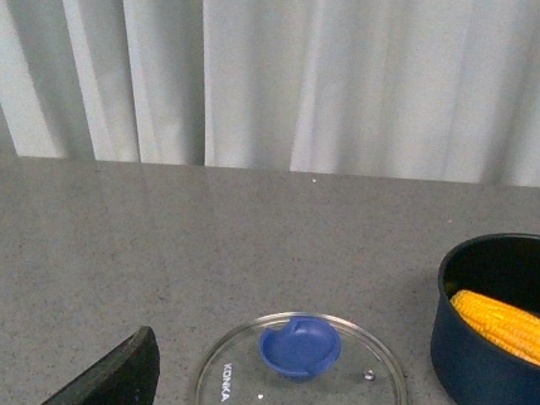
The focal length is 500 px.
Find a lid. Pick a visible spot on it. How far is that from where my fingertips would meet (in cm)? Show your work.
Where the fingertips would meet: pixel (352, 348), depth ≈ 10.2 cm
Lid: pixel (300, 401), depth ≈ 38.5 cm
Forward = object depth − fingertip depth = 38.5 − 10.2 = 28.3 cm
Right of the fingertips ≈ -1.5 cm
Down from the fingertips ≈ 10.1 cm
Straight-line distance = √(forward² + right² + down²) = √(28.3² + (-1.5)² + 10.1²) = 30.1 cm
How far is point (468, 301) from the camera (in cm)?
40.9
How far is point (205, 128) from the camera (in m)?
0.71
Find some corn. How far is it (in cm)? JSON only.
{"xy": [524, 335], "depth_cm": 36.9}
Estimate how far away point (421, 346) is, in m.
0.44
